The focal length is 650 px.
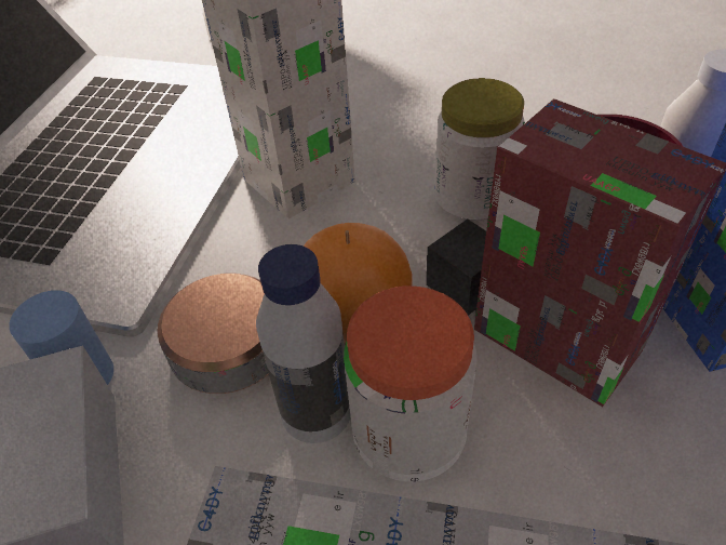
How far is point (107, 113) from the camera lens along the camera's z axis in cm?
65.4

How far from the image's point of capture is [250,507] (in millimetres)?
384

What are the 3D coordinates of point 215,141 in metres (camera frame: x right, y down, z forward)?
(-0.140, -0.124, 0.614)

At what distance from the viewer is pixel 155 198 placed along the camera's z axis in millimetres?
562

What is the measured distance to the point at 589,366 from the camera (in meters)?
0.402

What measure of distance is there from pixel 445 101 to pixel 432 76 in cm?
22.1

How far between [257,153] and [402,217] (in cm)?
13.1

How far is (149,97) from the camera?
0.669 metres

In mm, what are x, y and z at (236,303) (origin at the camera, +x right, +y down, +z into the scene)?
(-87, 21, 446)

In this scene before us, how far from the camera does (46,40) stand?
69.1 cm

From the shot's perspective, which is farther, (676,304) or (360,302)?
(676,304)

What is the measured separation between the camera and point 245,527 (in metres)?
0.377

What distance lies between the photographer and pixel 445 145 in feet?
1.632

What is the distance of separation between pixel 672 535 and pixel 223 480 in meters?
0.260

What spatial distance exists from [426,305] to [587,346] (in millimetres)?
115

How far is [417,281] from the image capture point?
0.498 m

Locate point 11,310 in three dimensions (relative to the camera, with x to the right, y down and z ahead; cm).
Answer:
(-26.6, 2.9, 48.9)

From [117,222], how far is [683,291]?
438 mm

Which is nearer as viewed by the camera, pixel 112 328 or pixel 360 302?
pixel 360 302

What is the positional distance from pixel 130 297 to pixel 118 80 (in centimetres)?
32.1
